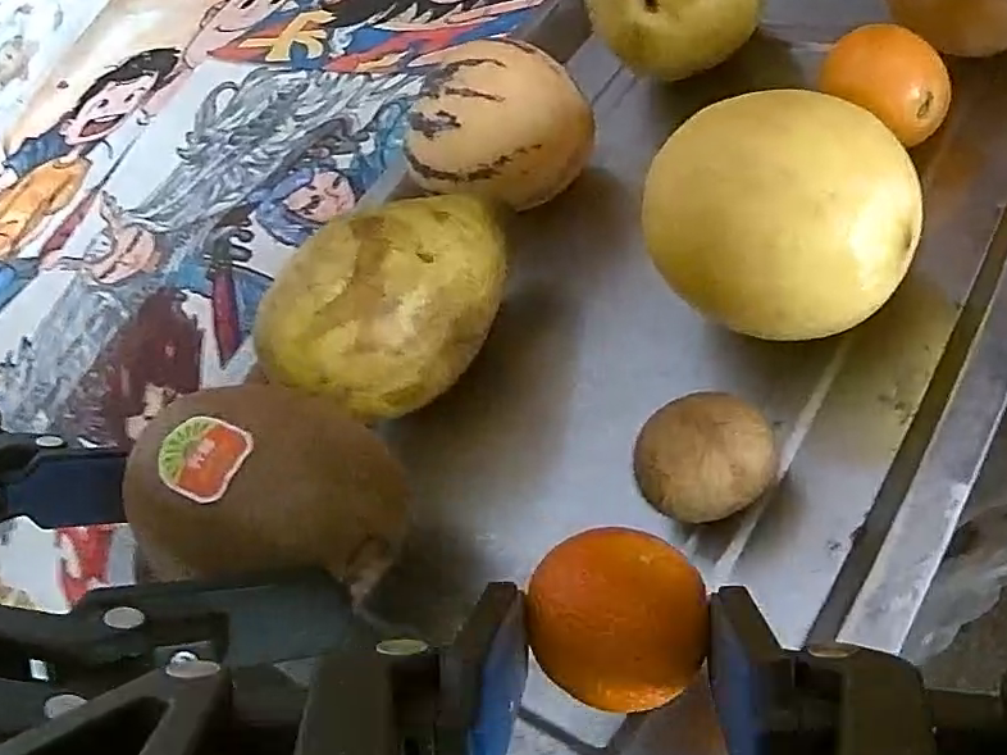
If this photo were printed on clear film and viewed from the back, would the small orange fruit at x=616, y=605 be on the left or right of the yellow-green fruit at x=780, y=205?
right
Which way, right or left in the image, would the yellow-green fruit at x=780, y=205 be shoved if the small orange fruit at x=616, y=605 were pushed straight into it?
right
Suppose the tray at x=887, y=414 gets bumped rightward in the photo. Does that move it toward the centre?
no
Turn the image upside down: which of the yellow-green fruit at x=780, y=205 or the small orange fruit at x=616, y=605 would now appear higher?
the small orange fruit
